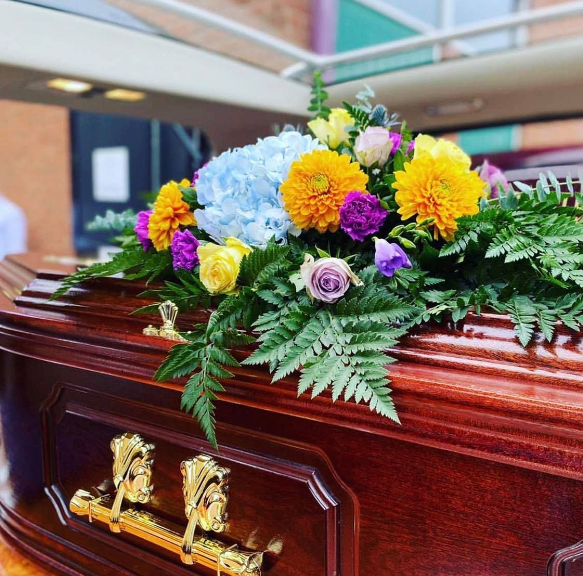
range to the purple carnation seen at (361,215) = 96.8 centimetres
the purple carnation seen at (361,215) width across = 5.8 centimetres
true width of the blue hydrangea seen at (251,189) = 17.2 centimetres
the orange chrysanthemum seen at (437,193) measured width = 10.0 centimetres
